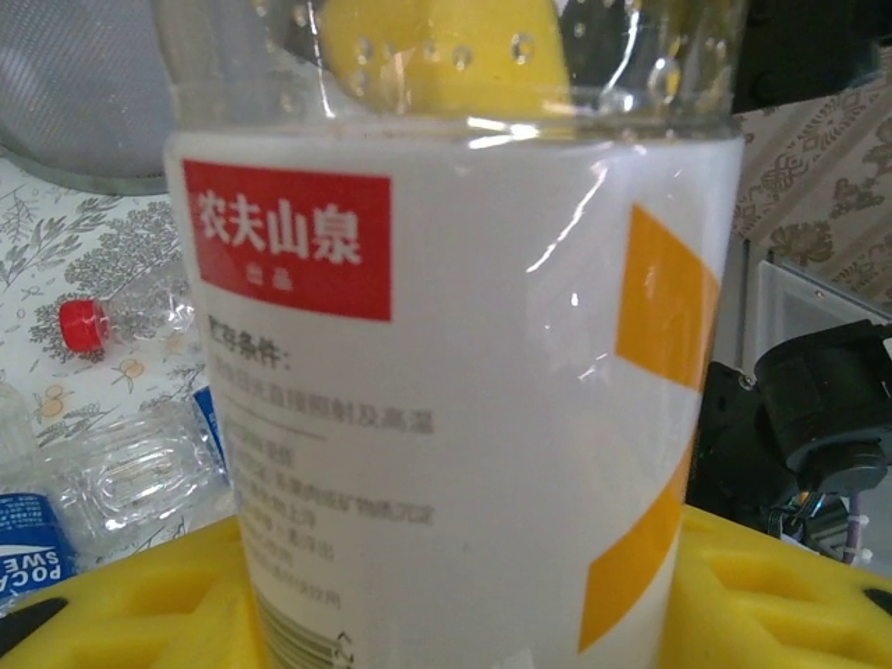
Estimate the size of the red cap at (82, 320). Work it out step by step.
Physical size ≈ 3.1 cm
Edge pixels: (82, 300), (82, 351)
Apparent size = 351 - 300 = 51 px
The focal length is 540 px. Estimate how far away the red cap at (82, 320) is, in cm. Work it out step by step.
Distance = focal length · physical size / apparent size = 540 · 3.1 / 51 = 32.8 cm
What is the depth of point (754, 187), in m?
0.571
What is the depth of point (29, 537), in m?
0.237
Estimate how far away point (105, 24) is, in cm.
32.3
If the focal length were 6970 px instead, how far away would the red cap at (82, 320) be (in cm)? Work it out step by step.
Distance = focal length · physical size / apparent size = 6970 · 3.1 / 51 = 423.7 cm
